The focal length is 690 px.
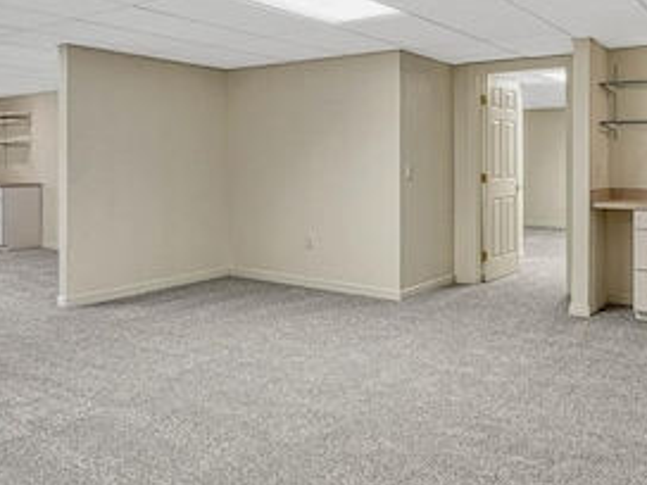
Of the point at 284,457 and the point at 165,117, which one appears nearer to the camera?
the point at 284,457

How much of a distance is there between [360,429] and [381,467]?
1.31ft

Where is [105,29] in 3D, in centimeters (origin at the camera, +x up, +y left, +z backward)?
(159, 163, -494)

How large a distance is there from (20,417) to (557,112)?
10.2m

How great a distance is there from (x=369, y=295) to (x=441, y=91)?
6.97ft

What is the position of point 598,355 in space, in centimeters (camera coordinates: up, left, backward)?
(-69, -172, -451)

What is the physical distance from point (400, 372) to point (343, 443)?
42.6 inches

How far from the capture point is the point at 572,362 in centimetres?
436

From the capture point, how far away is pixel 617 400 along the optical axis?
369cm

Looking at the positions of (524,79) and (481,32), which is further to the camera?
(524,79)

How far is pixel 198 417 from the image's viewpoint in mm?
3434

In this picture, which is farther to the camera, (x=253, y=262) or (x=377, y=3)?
(x=253, y=262)

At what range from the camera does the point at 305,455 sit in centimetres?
303

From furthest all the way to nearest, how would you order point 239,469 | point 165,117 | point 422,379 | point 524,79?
point 524,79, point 165,117, point 422,379, point 239,469

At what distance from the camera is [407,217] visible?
6.22 metres

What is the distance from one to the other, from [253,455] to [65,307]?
3373 mm

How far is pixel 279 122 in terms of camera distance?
6.80 meters

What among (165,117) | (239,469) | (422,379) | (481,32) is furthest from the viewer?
(165,117)

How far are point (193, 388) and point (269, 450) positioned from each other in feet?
3.00

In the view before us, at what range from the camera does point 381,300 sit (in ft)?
20.2

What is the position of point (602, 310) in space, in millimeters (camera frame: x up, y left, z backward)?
(-528, -2292, -5854)

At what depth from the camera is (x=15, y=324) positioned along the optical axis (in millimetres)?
5288

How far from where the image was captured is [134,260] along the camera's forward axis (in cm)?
639
